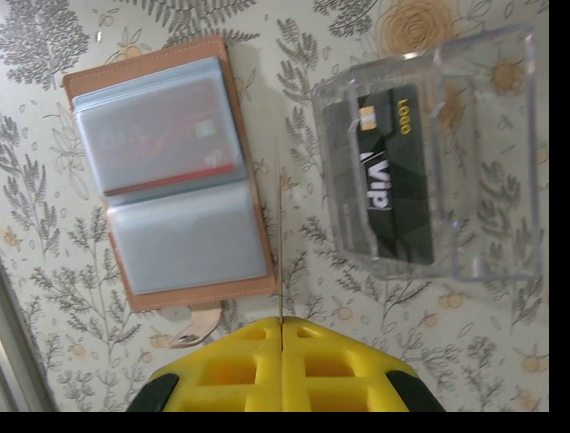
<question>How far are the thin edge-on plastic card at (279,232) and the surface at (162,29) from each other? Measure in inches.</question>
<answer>5.6</answer>
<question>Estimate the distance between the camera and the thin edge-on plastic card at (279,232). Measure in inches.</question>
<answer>8.4</answer>
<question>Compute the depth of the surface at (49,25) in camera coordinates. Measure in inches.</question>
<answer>8.1</answer>
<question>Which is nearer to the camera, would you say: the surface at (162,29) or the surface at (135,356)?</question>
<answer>surface at (162,29)</answer>
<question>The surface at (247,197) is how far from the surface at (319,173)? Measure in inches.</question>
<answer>1.8</answer>
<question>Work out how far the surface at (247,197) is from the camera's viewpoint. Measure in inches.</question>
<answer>8.0</answer>
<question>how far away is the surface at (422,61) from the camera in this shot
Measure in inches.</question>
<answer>5.5</answer>
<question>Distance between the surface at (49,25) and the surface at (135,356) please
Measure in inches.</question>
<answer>9.1</answer>
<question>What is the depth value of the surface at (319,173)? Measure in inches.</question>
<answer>8.1</answer>
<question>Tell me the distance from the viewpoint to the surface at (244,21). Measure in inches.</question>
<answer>7.5</answer>
